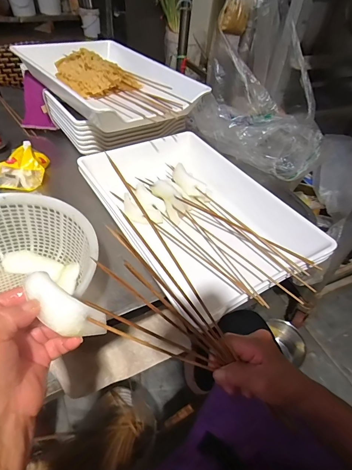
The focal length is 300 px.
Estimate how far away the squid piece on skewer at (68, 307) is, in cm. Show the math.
Edges: (25, 278), (104, 333)
Actual size: about 8.7 cm
Size in pixels = sqrt((104 - 25)^2 + (333 - 278)^2) = 96 px
Depth = focal length * actual size / size in pixels = 300 * 8.7 / 96 = 27.2 cm
